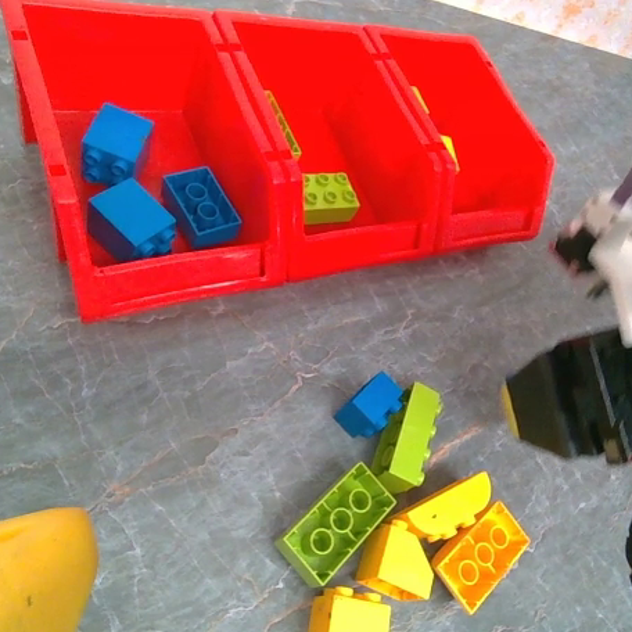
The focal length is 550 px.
- Which horizontal direction in the image must a gripper holding the blue brick seen at (128, 222) go to deliver it to the green lego seen at (344, 517), right or left?
Options: right | left
- right
- If the blue brick seen at (128, 222) started tipping sideways toward the green brick seen at (331, 201), which side of the blue brick seen at (128, 222), left or right as the camera sees it, would need a brace?
Options: left | right
- right
